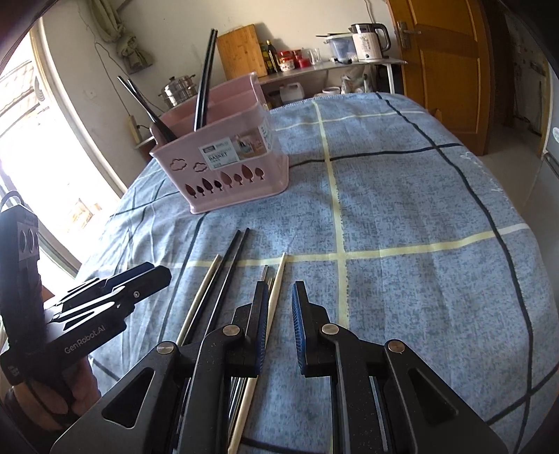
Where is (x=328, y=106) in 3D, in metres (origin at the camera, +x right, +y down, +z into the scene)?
(0.113, -0.289, 0.414)

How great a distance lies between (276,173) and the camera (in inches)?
9.82

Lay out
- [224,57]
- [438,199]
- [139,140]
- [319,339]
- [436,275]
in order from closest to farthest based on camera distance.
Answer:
[319,339] → [436,275] → [438,199] → [224,57] → [139,140]

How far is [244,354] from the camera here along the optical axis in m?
0.069

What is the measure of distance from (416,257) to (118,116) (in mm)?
1769

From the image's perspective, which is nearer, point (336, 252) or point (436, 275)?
point (436, 275)

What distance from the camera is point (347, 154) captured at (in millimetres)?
267

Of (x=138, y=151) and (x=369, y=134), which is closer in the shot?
(x=369, y=134)

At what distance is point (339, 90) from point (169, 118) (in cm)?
139.0

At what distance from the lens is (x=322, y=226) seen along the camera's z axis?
0.201 metres

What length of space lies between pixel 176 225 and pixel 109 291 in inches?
5.87

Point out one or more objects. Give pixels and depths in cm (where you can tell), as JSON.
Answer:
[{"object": "pink utensil basket", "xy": [223, 174], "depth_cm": 24.7}, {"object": "tablecloth", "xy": [418, 209], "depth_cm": 17.4}, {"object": "white kettle", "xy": [367, 42]}, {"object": "wooden cutting board", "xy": [241, 52], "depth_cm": 108.5}]

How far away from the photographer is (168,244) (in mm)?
260

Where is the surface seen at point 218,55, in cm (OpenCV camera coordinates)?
(-44.4, -133.1, 114.0)

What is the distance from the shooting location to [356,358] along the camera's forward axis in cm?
6.1

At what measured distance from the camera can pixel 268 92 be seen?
4.232 ft

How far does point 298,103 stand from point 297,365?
54.0 cm

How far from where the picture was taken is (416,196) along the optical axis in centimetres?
18.4
